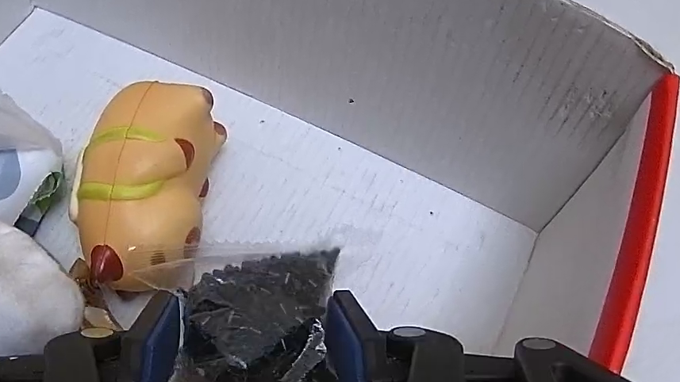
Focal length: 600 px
[INFO] the yellow toy at column 142, row 183 major axis length: 2.9 inches.
[INFO] true width of the yellow toy at column 142, row 183: 1.7 inches.
